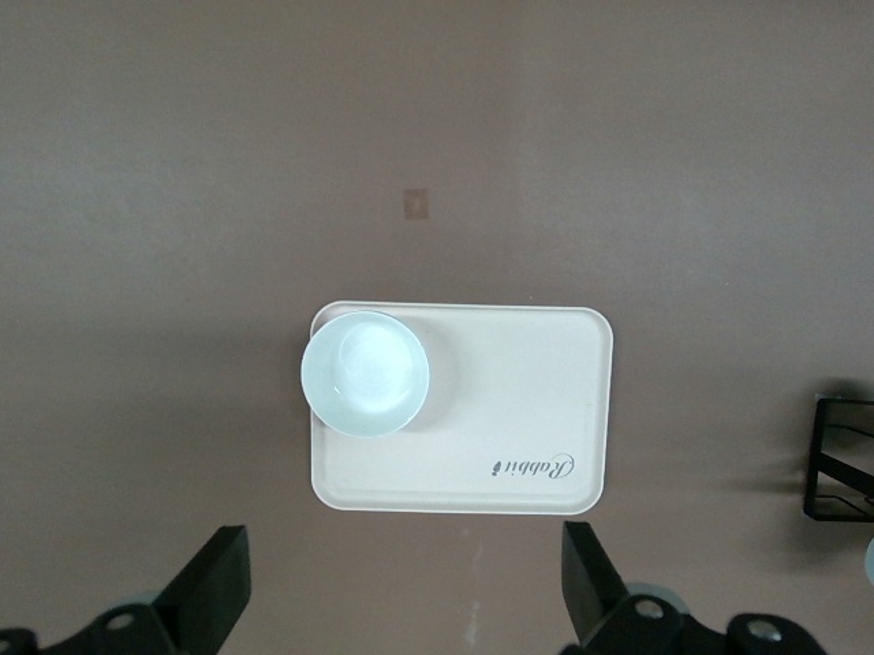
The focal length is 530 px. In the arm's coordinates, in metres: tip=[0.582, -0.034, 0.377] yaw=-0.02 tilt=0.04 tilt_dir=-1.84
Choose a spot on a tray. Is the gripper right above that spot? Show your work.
Tray: pixel (505, 437)
Where the gripper would land: (435, 345)
Error right in the image ≈ 0.072 m
Error up in the image ≈ -0.100 m
Image right, in the arm's axes = (cos(yaw), sin(yaw)) = (cos(-0.02), sin(-0.02)) = (1.000, -0.020)
Image up, in the arm's axes = (-sin(yaw), cos(yaw)) = (0.020, 1.000)
Move = error right · image right + error up · image up = 0.072 · (1.000, -0.020) + (-0.100) · (0.020, 1.000) = (0.070, -0.101) m
Target = tip + move = (0.582, -0.034) + (0.070, -0.101) = (0.652, -0.135) m
Length of the move = √(0.070² + (-0.101)²) = 0.123 m
Lined up (within 0.02 m)? 0.123 ≥ 0.02, so no
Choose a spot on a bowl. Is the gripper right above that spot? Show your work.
Bowl: pixel (365, 374)
Where the gripper would land: (435, 345)
Error right in the image ≈ -0.071 m
Error up in the image ≈ -0.025 m
Image right, in the arm's axes = (cos(yaw), sin(yaw)) = (cos(-0.02), sin(-0.02)) = (1.000, -0.020)
Image up, in the arm's axes = (-sin(yaw), cos(yaw)) = (0.020, 1.000)
Move = error right · image right + error up · image up = -0.071 · (1.000, -0.020) + (-0.025) · (0.020, 1.000) = (-0.071, -0.024) m
Target = tip + move = (0.582, -0.034) + (-0.071, -0.024) = (0.511, -0.058) m
Length of the move = √((-0.071)² + (-0.024)²) = 0.075 m
Lined up (within 0.02 m)? 0.075 ≥ 0.02, so no
